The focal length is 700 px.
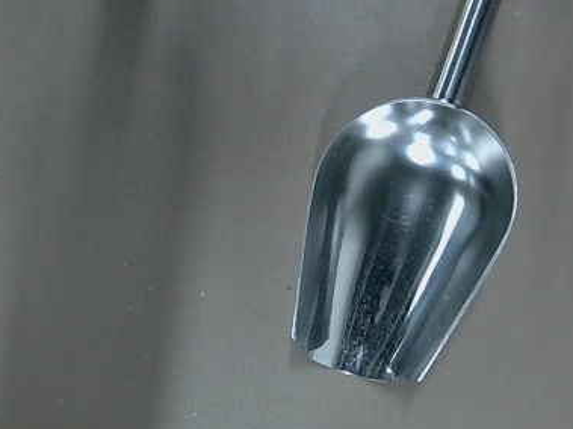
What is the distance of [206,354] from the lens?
0.370 m

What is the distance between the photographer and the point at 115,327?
14.58 inches

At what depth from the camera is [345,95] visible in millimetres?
373

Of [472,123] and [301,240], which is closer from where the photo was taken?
[472,123]

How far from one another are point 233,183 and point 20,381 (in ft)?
0.501

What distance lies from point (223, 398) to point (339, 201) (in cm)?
12.3

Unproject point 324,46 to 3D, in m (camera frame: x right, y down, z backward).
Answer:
(0.020, -0.090, -0.374)

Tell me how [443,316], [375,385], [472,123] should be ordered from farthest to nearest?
[375,385] > [443,316] > [472,123]

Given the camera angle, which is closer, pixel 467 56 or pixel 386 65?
pixel 467 56

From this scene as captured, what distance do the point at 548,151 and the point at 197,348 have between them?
215 millimetres

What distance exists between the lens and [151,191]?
37.2 cm

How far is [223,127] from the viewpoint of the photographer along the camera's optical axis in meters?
0.372

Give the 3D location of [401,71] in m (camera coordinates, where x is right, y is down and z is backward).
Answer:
(0.062, -0.076, -0.374)

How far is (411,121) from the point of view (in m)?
0.331

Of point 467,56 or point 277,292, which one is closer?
point 467,56

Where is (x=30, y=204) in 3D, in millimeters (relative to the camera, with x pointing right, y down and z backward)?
(-134, -5, -371)

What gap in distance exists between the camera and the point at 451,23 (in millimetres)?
375

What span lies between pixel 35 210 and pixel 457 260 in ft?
0.719

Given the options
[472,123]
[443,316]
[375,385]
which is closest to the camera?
[472,123]

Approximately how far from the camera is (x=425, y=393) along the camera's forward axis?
1.213 ft

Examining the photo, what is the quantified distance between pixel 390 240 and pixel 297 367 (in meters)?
0.086

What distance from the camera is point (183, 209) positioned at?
37.2cm

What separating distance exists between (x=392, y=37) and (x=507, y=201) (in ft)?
0.361
